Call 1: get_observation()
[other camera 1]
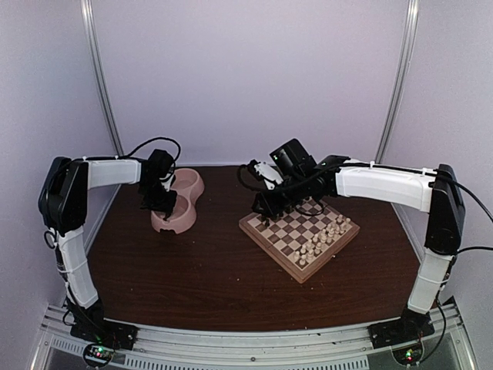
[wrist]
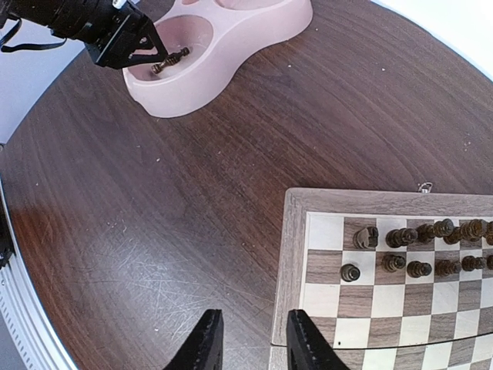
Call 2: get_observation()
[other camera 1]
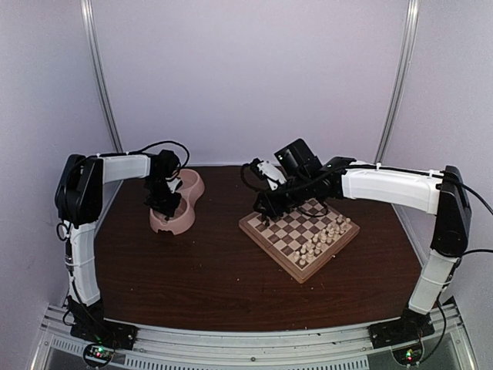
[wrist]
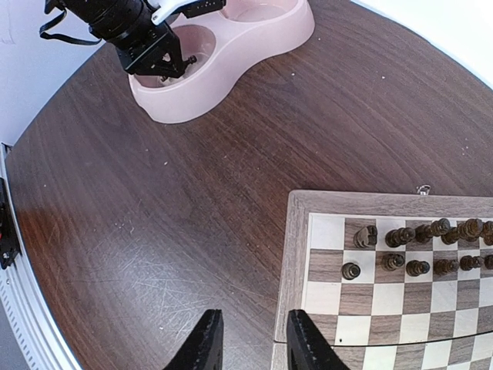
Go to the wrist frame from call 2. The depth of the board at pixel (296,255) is 227 mm.
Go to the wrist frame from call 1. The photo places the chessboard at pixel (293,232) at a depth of 224 mm.
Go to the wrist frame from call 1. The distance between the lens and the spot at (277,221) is 255 mm.
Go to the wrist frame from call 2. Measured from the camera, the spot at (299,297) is 213 mm away.
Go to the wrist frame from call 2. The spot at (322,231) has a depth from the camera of 230 mm.
